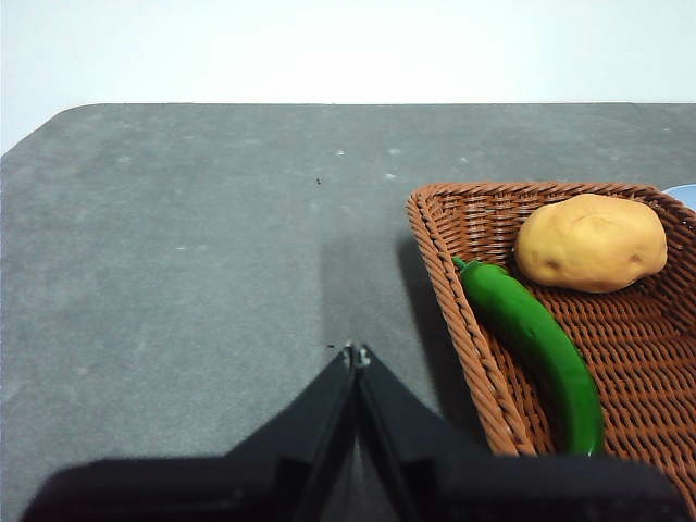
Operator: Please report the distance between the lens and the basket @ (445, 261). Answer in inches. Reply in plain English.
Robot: Along the camera's viewing axis, the basket @ (445, 261) is 10.7 in out.
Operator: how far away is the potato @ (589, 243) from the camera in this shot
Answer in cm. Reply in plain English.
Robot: The potato @ (589, 243) has a depth from the camera of 30.0 cm.
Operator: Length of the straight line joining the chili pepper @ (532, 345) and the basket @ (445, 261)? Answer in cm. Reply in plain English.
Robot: Taking depth into account, the chili pepper @ (532, 345) and the basket @ (445, 261) are 6.2 cm apart.
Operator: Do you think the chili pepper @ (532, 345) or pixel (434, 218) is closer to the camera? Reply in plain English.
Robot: The nearer to the camera, of the chili pepper @ (532, 345) and pixel (434, 218), is the chili pepper @ (532, 345).
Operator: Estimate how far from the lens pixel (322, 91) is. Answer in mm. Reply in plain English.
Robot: Seen from the camera, pixel (322, 91) lies at a depth of 743 mm.
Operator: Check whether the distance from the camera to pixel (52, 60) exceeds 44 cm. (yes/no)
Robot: Yes
